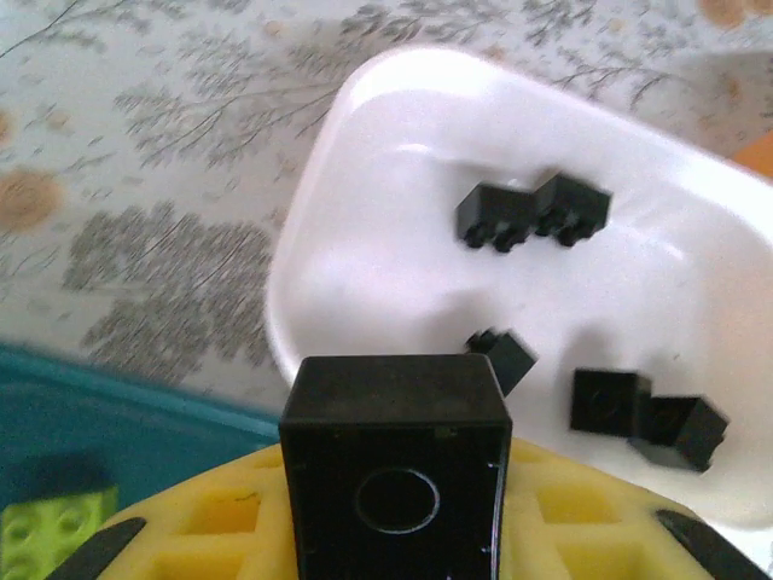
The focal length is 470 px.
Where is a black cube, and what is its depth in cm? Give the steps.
Position in the image: (395, 441)
Endpoints: (285, 467), (506, 467)
Size in the image = 506 - 285 = 221 px
Physical size: about 2.9 cm
Distance = focal length * physical size / size in the image = 470 * 2.9 / 221 = 6.2 cm
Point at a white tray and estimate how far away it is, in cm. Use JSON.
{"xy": [664, 296], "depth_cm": 27.0}
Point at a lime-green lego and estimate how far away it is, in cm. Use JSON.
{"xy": [44, 531], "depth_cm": 16.8}
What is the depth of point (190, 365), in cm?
21.2
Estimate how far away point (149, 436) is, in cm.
19.9
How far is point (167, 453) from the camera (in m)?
0.20
